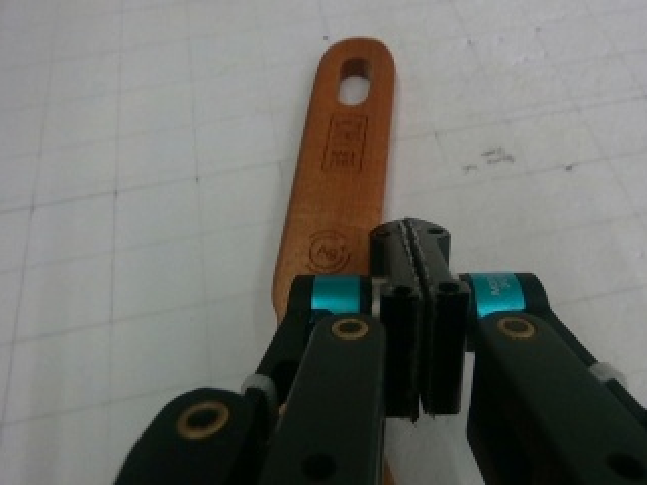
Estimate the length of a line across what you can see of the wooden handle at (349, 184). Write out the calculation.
Real size: about 2.3 cm
Edge pixels: (297, 174), (382, 191)
Apparent size = sqrt((382 - 297)^2 + (191 - 174)^2) = 87 px
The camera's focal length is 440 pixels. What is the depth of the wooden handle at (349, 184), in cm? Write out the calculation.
Distance from the camera = focal length * real size / apparent size = 440 * 2.3 / 87 = 11.6 cm
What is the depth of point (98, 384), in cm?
10.3
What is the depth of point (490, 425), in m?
0.07
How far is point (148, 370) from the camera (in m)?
0.10
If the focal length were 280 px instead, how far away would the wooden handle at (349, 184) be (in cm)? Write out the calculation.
Distance from the camera = focal length * real size / apparent size = 280 * 2.3 / 87 = 7.4 cm
